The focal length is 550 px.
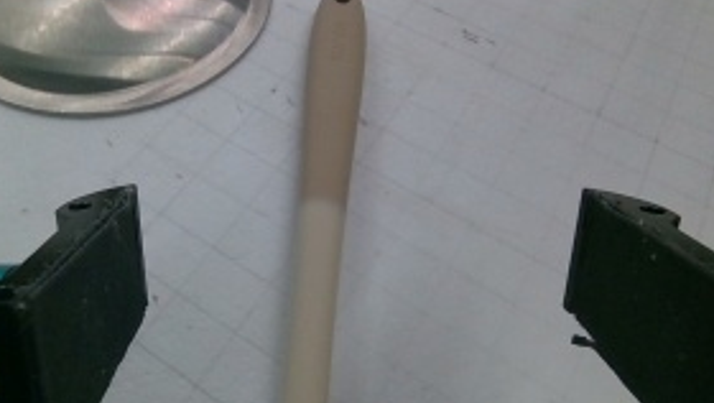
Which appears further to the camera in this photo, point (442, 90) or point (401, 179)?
point (442, 90)

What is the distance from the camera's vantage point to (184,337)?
0.167 m

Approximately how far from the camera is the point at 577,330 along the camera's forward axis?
0.614 feet

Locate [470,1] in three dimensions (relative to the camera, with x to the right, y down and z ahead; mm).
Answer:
(54, -97, 271)

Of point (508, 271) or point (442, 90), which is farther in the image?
point (442, 90)

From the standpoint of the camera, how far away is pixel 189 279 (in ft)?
0.581

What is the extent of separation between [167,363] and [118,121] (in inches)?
3.89

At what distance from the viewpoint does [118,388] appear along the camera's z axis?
0.156m

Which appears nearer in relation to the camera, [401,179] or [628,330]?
[628,330]

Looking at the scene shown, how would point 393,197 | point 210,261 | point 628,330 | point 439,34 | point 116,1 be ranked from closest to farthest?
point 628,330, point 210,261, point 393,197, point 116,1, point 439,34

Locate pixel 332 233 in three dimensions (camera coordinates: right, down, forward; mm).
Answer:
(-8, 11, 187)

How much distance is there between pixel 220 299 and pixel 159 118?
8.1cm

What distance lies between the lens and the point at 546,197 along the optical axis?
21.4 cm

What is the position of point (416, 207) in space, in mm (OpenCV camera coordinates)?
(21, 2, 204)

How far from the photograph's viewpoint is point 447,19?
0.262 metres

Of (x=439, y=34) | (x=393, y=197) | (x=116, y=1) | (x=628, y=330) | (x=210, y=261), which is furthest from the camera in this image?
(x=439, y=34)

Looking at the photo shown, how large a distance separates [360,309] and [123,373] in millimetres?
75

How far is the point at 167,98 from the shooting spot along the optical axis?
0.701ft

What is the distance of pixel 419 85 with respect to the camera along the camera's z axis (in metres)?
0.237

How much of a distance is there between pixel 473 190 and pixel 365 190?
0.132 ft

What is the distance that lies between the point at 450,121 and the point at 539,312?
0.270 ft

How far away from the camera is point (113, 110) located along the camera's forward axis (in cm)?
20.7

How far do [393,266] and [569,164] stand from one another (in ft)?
0.282
